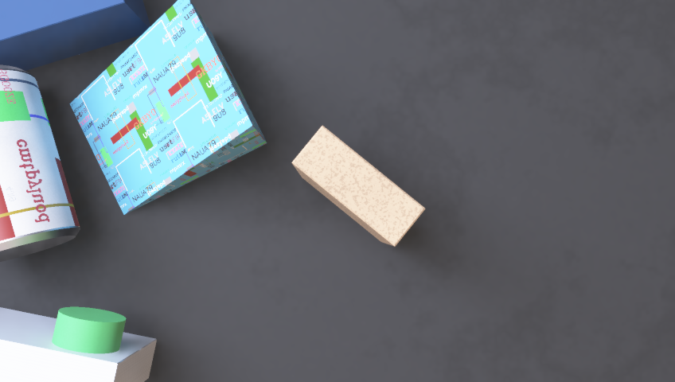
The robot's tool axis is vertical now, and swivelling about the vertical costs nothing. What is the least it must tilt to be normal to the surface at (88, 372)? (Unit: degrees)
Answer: around 0°
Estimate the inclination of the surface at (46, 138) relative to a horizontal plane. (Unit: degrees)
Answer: around 86°
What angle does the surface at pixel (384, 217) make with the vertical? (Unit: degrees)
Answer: around 90°
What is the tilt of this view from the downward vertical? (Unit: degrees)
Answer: around 3°
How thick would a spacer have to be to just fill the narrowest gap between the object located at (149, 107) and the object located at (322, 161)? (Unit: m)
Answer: around 0.034 metres
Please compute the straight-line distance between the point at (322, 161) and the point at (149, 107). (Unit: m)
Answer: around 0.135 metres
